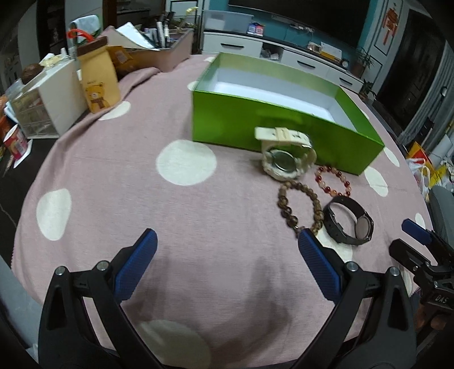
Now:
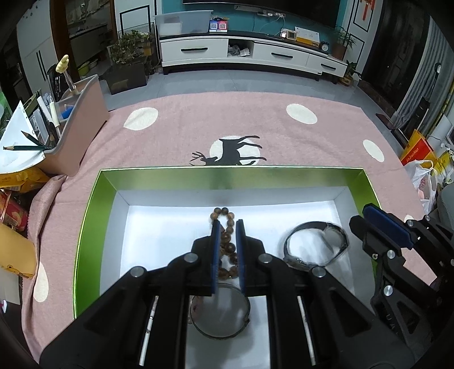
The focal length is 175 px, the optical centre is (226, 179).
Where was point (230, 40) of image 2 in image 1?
[264, 43]
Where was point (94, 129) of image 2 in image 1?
[183, 57]
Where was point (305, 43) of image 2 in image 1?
[328, 57]
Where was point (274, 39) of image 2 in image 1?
[302, 49]
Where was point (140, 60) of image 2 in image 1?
hidden
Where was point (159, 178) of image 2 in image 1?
[248, 62]
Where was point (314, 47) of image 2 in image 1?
[335, 62]
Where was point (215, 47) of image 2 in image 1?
[250, 47]
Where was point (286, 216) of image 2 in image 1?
[301, 103]
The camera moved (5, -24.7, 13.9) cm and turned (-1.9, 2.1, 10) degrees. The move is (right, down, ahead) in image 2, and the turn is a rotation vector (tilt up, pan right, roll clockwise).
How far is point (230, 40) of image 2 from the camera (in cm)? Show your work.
Same point in image 1: (264, 43)
Lens distortion: too large to triangulate
Depth by eye ≈ 122.9 cm
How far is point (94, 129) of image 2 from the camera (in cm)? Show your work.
Same point in image 1: (183, 57)
Lens distortion: too large to triangulate
Depth by eye ≈ 25.2 cm
